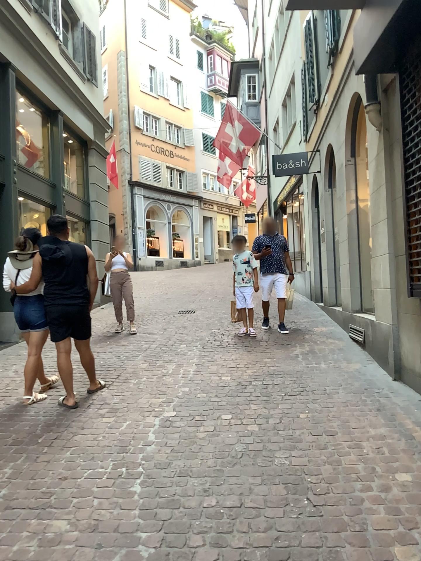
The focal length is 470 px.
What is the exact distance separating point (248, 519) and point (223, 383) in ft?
7.08

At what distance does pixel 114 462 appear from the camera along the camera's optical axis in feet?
9.36

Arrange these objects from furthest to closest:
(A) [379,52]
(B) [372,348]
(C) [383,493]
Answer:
1. (B) [372,348]
2. (A) [379,52]
3. (C) [383,493]

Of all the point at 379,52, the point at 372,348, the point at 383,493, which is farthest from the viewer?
the point at 372,348

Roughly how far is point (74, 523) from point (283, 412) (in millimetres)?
1783

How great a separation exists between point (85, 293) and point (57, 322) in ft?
1.12

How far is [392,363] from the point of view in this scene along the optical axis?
14.0ft

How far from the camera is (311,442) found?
9.77 ft

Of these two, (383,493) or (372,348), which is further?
(372,348)

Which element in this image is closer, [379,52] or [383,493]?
[383,493]

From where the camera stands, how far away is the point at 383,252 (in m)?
4.35

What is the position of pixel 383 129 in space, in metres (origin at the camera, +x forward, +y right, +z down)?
(4.22, 1.57, -1.31)

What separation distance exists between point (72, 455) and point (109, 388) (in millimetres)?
1410

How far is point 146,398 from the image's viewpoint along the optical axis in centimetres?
403

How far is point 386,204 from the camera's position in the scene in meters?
4.28

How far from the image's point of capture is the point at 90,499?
244 centimetres

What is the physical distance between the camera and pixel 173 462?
281cm

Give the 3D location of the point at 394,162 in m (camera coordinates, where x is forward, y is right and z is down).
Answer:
(4.13, 1.64, -0.99)

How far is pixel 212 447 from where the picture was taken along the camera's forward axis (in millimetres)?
2998

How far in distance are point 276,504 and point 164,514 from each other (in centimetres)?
55

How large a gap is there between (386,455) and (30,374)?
3.05 m

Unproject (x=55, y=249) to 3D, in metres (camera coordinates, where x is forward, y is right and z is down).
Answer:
(3.98, -1.32, -0.21)
